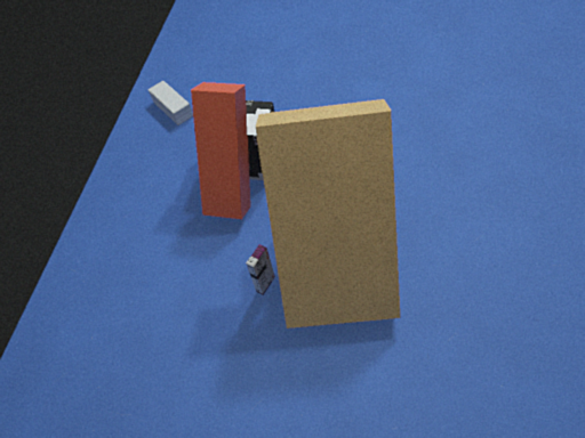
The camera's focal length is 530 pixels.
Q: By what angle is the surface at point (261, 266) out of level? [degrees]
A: About 89°
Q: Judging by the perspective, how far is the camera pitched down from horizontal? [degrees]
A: About 54°
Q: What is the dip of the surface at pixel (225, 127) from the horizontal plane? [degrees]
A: About 63°
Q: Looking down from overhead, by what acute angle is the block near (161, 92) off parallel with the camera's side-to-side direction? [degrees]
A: About 50°
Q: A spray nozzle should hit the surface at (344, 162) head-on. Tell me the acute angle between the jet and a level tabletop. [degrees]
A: About 30°
